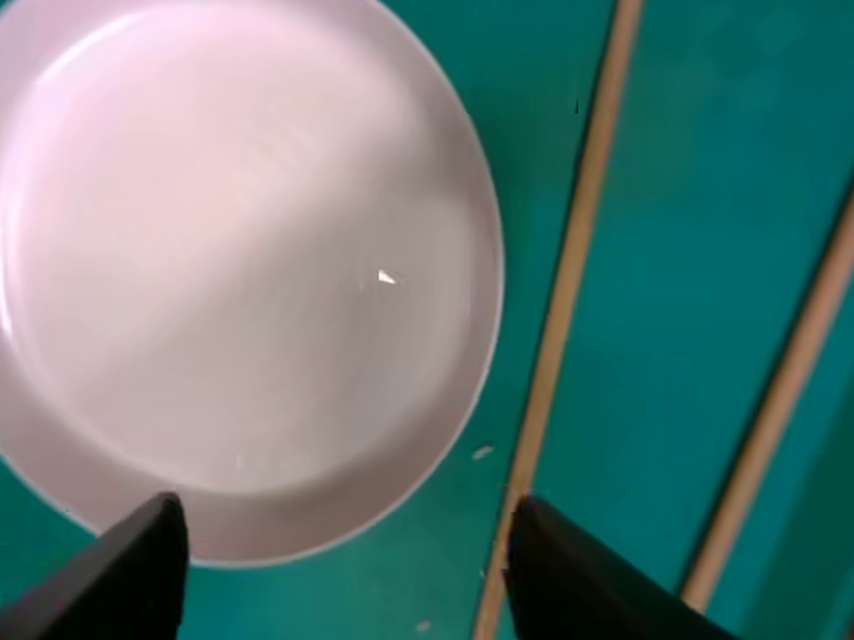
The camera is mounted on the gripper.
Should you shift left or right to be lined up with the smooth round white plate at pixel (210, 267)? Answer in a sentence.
With the gripper as reference, the smooth round white plate at pixel (210, 267) sits to the left.
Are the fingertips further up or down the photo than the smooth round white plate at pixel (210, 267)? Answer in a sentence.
The fingertips are further down in the photo.
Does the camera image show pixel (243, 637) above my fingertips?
No.
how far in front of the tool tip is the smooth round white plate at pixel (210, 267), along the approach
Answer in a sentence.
The axial distance from the jaws to the smooth round white plate at pixel (210, 267) is 106 mm.
